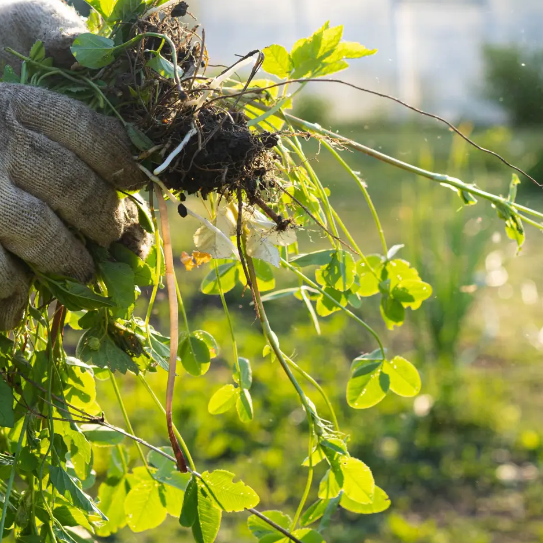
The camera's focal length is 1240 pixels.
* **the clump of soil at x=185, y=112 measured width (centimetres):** 6
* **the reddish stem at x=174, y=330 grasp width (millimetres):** 4
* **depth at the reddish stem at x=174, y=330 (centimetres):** 72
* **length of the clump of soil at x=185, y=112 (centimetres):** 12
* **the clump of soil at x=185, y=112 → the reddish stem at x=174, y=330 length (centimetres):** 13
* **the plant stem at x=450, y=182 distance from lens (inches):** 29
